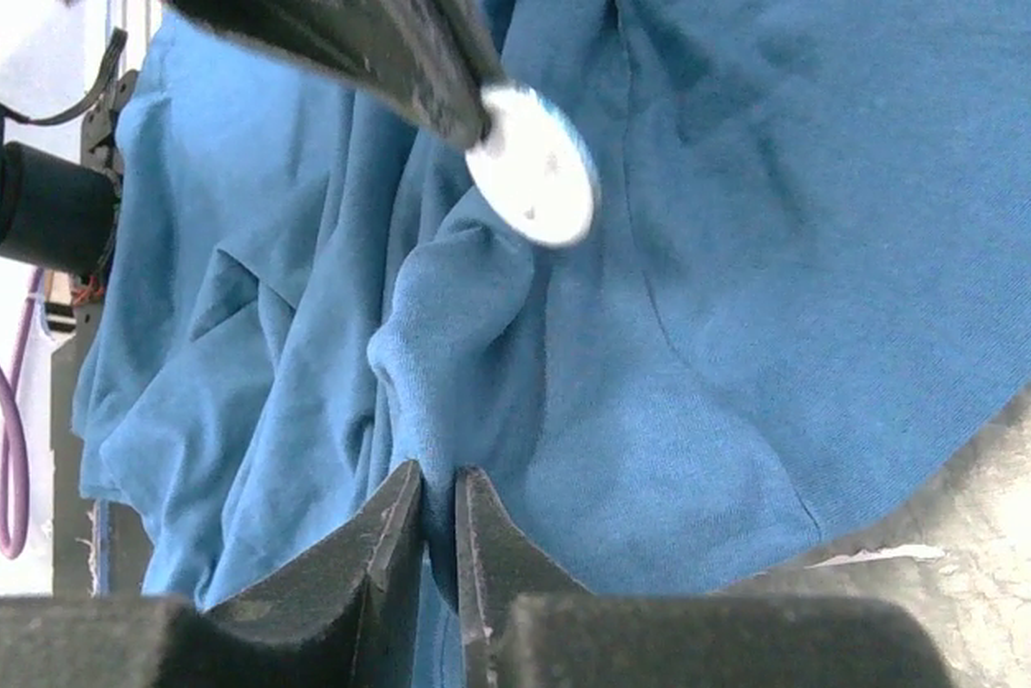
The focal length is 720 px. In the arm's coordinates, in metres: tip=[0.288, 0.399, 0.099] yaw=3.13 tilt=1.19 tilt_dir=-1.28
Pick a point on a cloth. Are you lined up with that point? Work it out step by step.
Cloth: at (706, 379)
Spot straight below the gripper: (536, 493)
Offset right in the image ≈ 0.034 m
Offset up in the image ≈ 0.031 m
Image right, in the arm's axes = (cos(yaw), sin(yaw)) = (cos(3.13), sin(3.13)) = (-1.000, 0.012)
Image up, in the arm's axes = (-sin(yaw), cos(yaw)) = (-0.012, -1.000)
Move = offset right × image right + offset up × image up = 0.034 × (-1.000, 0.012) + 0.031 × (-0.012, -1.000) = (-0.034, -0.031) m
Target = tip + move = (0.288, 0.399) + (-0.034, -0.031) = (0.254, 0.368) m
Length of the move = √((-0.034)² + (-0.031)²) = 0.046 m
Lined up (within 0.02 m)? 0.046 ≥ 0.02, so no
